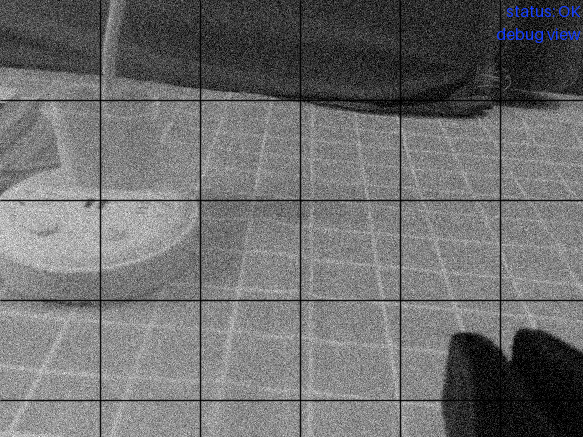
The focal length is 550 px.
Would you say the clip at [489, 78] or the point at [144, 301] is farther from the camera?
I think the clip at [489, 78].
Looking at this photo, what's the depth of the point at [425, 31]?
Depth: 23 inches.
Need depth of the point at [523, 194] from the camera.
Close to 19 inches.
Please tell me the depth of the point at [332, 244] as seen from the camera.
16 inches, roughly.
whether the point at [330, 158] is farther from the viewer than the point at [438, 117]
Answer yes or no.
no
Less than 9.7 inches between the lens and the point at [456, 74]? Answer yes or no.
no
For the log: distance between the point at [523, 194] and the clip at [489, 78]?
7 inches or so.
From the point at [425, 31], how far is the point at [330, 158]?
Estimated: 7 inches.
